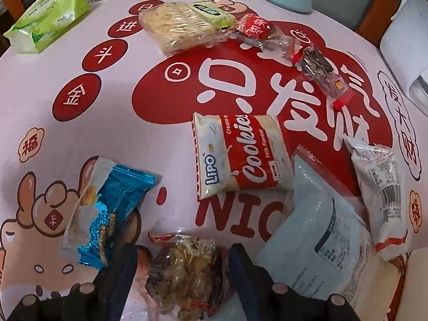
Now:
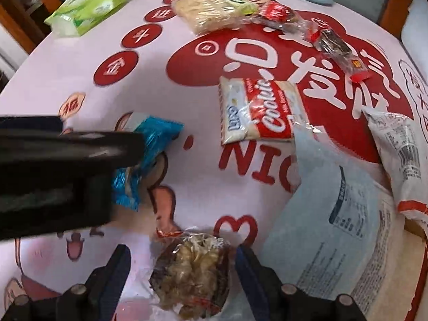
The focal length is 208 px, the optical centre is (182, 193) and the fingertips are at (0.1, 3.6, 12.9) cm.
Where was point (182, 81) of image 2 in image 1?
[150, 116]
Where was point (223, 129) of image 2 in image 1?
[199, 180]
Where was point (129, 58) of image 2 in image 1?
[90, 84]
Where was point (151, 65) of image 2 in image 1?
[116, 94]
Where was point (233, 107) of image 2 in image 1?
[210, 156]
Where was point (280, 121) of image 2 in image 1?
[261, 170]
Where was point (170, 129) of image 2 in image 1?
[141, 182]
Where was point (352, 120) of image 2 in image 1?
[333, 152]
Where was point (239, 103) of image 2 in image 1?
[216, 150]
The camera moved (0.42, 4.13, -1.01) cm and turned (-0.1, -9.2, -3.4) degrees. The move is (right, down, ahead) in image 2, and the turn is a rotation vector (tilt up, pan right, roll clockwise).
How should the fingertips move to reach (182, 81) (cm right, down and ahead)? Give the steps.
Match in image 1: (150, 116)
Lens distortion: too large to triangulate
Depth ≈ 17.9 cm
Right of the camera ≈ -0.1 cm
Down from the camera ≈ -10.8 cm
From the fingertips = (right, down, depth) − fingertips = (-0.1, -10.8, 17.9) − (0.1, 3.6, 12.9) = (-0.2, -14.4, 5.0) cm
Between the fingers? no
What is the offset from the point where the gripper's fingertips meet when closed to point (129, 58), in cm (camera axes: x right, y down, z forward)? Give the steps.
Match in image 1: (90, 84)
Lens distortion: too large to triangulate
Depth ≈ 20.3 cm
Right of the camera ≈ -6.4 cm
Down from the camera ≈ -16.0 cm
From the fingertips = (right, down, depth) − fingertips = (-6.4, -16.0, 20.3) − (0.1, 3.6, 12.9) = (-6.5, -19.6, 7.4) cm
Between the fingers? no
